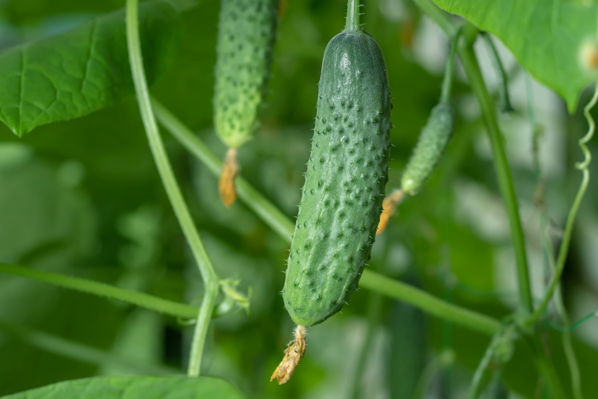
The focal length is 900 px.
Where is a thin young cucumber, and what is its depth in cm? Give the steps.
Location: (431, 135)
Edges: (412, 194), (459, 34)
Apparent span = sqrt((459 - 412)^2 + (194 - 34)^2) = 167 px
Physical span ≈ 6.8 cm
Distance = focal length * physical span / apparent span = 900 * 6.8 / 167 = 36.6 cm
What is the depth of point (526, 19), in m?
0.299
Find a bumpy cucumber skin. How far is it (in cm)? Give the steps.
Location: (340, 179)
Edges: (316, 323), (366, 33)
Apparent span = sqrt((366 - 316)^2 + (323 - 33)^2) = 294 px
Physical span ≈ 10.4 cm
Distance = focal length * physical span / apparent span = 900 * 10.4 / 294 = 31.8 cm
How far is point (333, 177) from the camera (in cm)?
31.9
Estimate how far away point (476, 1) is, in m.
0.305
